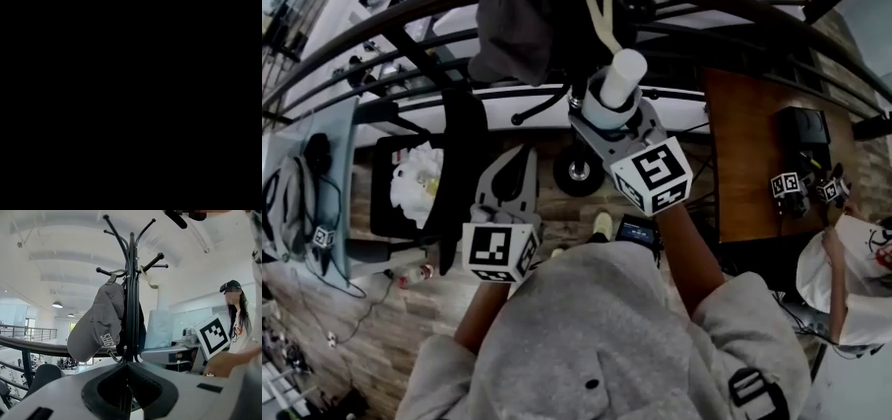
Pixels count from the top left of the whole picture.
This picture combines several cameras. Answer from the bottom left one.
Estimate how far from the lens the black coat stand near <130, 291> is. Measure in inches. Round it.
11 in

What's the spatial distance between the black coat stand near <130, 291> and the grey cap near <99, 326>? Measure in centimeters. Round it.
16 cm

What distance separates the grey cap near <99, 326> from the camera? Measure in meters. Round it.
0.18 m

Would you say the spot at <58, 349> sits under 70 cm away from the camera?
yep

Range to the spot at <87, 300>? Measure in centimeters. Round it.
490 cm

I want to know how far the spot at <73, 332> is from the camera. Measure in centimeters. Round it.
16 cm

